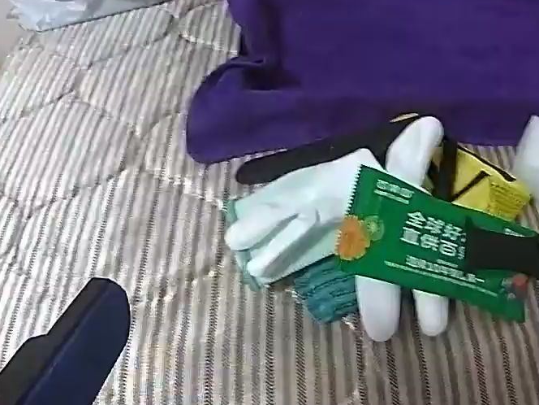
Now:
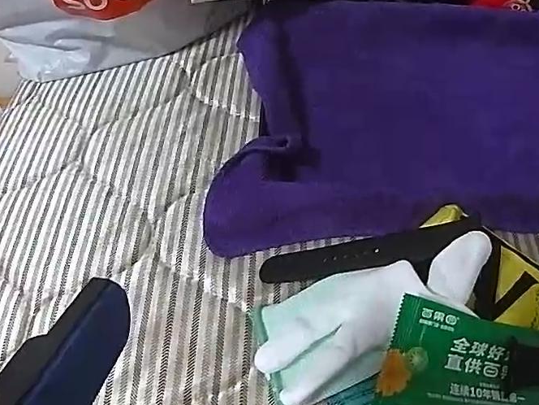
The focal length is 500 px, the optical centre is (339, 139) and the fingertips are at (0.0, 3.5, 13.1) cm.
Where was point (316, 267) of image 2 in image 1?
[288, 162]
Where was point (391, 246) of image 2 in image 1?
[356, 140]
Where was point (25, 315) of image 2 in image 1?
[18, 222]
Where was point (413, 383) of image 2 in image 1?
[371, 250]
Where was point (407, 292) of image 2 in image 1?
[363, 164]
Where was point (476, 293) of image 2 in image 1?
[431, 178]
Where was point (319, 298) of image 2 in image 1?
[288, 187]
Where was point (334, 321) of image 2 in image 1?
[300, 203]
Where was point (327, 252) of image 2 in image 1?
[298, 150]
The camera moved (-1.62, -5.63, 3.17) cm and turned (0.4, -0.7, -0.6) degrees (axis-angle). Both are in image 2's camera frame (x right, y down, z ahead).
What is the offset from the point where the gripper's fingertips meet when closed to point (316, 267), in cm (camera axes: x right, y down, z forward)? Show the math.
Same point in image 1: (288, 162)
Lens distortion: small
With the camera's turn undone = (288, 162) rotated by (-0.4, 0.7, 0.6) degrees = (294, 165)
Parallax in y = 165 - 267 = -102 px
Pixels from centre = 165 - 139 = 26 px
Depth = (focal length * move down - pixels from centre * move ahead) / parallax = (500 * (-5.63) - 26 * 3.17) / (-102) = (-2815 - 82.42) / (-102) = -2897.42 / (-102) = 28.4 cm
Right of the camera = (x - centre x) * depth / focal length = (316 - 339) * 28.4 / 500 = -1.3 cm
Down from the camera = (y - centre y) * depth / focal length = (267 - 139) * 28.4 / 500 = 7.3 cm
From the fingertips = (right, down, depth) - fingertips = (-1.3, 7.3, 28.4) - (0.0, 3.5, 13.1) = (-1.3, 3.8, 15.3) cm
Would closing now pinch that exact spot? no
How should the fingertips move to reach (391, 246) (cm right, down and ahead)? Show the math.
Same point in image 1: (356, 140)
Lens distortion: small
With the camera's turn undone = (356, 140) rotated by (-0.4, 0.7, 0.6) degrees = (362, 144)
Parallax in y = 144 - 246 = -102 px
Pixels from centre = 144 - 139 = 5 px
Depth = (focal length * move down - pixels from centre * move ahead) / parallax = (500 * (-5.63) - 5 * 3.17) / (-102) = (-2815 - 15.85) / (-102) = -2830.85 / (-102) = 27.8 cm
Right of the camera ≈ 3.0 cm
Down from the camera ≈ 6.1 cm
From the fingertips = (right, down, depth) - fingertips = (3.0, 6.1, 27.8) - (0.0, 3.5, 13.1) = (3.0, 2.6, 14.7) cm
Would closing now pinch that exact spot? no
